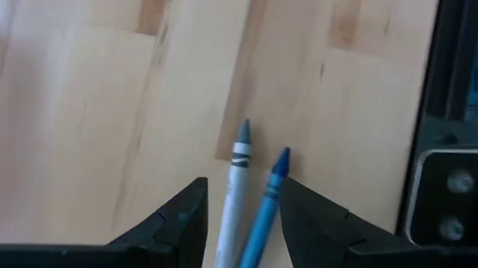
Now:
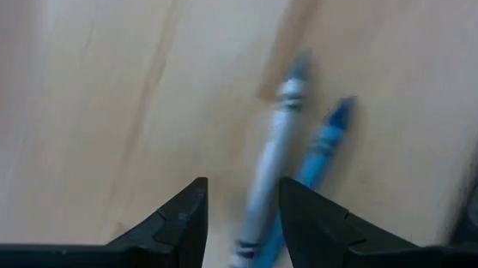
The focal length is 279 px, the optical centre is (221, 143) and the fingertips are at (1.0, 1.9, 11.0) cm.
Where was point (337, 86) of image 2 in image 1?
[277, 142]
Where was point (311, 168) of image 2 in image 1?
[265, 211]
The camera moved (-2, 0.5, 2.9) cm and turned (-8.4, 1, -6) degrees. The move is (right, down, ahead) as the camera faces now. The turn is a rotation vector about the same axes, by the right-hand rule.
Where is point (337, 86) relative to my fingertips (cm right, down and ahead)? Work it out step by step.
Match in image 1: (277, 142)
Lens distortion: small
Without the rotation = (277, 142) rotated by (8.4, -1, 6) degrees = (274, 107)
Parallax in x = 274 − 337 = -63 px
Pixels from centre = 274 − 221 = 53 px
Depth = (focal length × move right − pixels from centre × move ahead) ÷ parallax = (279 × (-2) − 53 × 2.9) ÷ (-63) = (-558 − 153.7) ÷ (-63) = -711.7 ÷ (-63) = 11.3 cm
Right of the camera = (x − centre x) × depth ÷ focal length = (337 − 221) × 11.3 ÷ 279 = 4.7 cm
Down from the camera = (y − centre y) × depth ÷ focal length = (86 − 143) × 11.3 ÷ 279 = -2.3 cm
Offset = (right, down, depth) − fingertips = (4.7, -2.3, 11.3) − (1.0, 1.9, 11.0) = (3.7, -4.2, 0.3) cm
Would the fingertips close on that exact spot? no
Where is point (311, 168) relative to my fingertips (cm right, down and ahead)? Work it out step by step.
Match in image 1: (265, 211)
Lens distortion: small
Without the rotation = (265, 211) rotated by (8.4, -1, 6) degrees = (254, 173)
Parallax in x = 254 − 311 = -57 px
Pixels from centre = 254 − 221 = 33 px
Depth = (focal length × move right − pixels from centre × move ahead) ÷ parallax = (279 × (-2) − 33 × 2.9) ÷ (-57) = (-558 − 95.7) ÷ (-57) = -653.7 ÷ (-57) = 11.5 cm
Right of the camera = (x − centre x) × depth ÷ focal length = (311 − 221) × 11.5 ÷ 279 = 3.7 cm
Down from the camera = (y − centre y) × depth ÷ focal length = (168 − 143) × 11.5 ÷ 279 = 1.0 cm
Offset = (right, down, depth) − fingertips = (3.7, 1.0, 11.5) − (1.0, 1.9, 11.0) = (2.7, -0.9, 0.5) cm
Would the fingertips close on that exact spot? maybe
